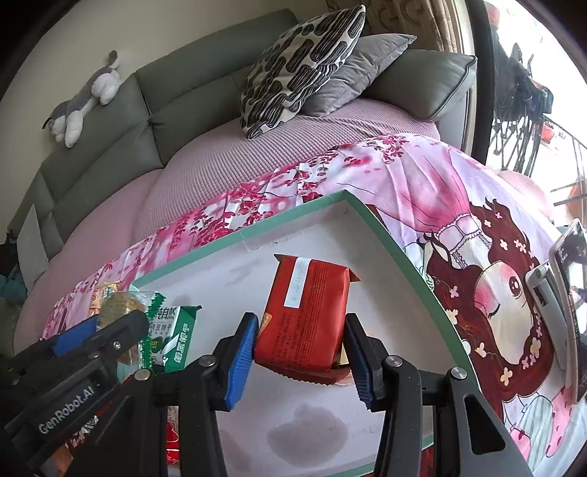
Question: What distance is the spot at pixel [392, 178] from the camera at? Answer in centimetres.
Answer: I'd estimate 26.7 cm.

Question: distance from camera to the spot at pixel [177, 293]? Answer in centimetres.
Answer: Somewhere near 23.9 cm.

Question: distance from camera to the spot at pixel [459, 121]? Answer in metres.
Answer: It's about 0.425 m away.

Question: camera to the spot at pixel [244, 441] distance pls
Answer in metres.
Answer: The camera is 0.126 m from the spot at pixel [244, 441].

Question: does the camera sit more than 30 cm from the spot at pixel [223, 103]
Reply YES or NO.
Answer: YES.

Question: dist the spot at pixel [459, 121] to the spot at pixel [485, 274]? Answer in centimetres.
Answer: That's roughly 56.6 cm.

